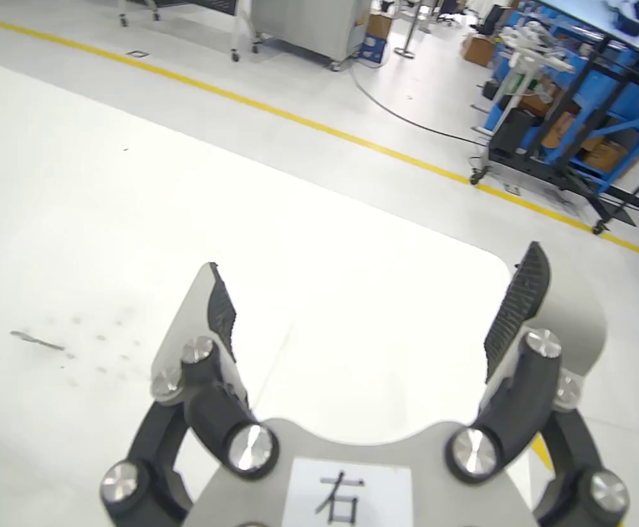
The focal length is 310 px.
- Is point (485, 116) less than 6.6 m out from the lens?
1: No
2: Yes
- 2
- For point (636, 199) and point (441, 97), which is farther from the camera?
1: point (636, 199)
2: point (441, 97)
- 2
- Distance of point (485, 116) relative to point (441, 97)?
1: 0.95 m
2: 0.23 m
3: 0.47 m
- 3
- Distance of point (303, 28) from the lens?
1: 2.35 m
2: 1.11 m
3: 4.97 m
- 1
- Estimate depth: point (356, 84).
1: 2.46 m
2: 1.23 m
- 1
